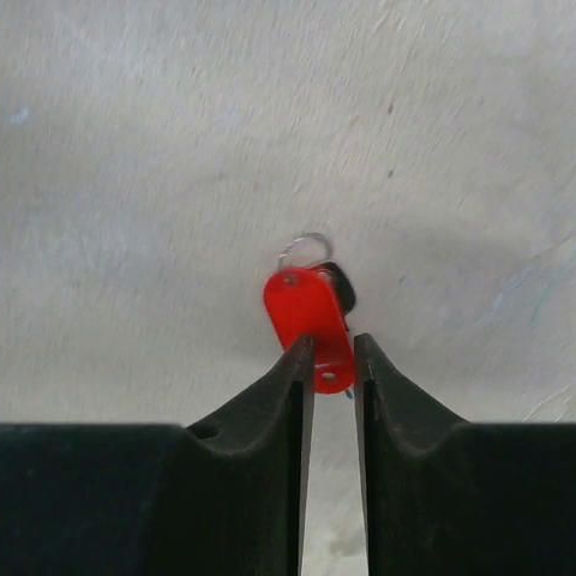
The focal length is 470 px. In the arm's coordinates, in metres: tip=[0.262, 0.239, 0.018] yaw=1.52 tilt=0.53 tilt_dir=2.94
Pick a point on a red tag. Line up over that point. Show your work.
Red tag: at (310, 324)
Spot straight below the gripper: (333, 340)
Error right in the picture ≈ -0.007 m
Error up in the picture ≈ 0.006 m
Picture right, in the arm's axes = (cos(yaw), sin(yaw)) = (cos(1.52), sin(1.52)) = (0.051, 0.999)
Picture up, in the arm's axes = (-sin(yaw), cos(yaw)) = (-0.999, 0.051)
Move = error right × picture right + error up × picture up = -0.007 × (0.051, 0.999) + 0.006 × (-0.999, 0.051) = (-0.006, -0.007) m
Goal = tip + move = (0.262, 0.239) + (-0.006, -0.007) = (0.256, 0.232) m
Distance to move = √((-0.006)² + (-0.007)²) = 0.009 m
Lined up before moving (within 0.02 m)? 0.009 < 0.02, so yes
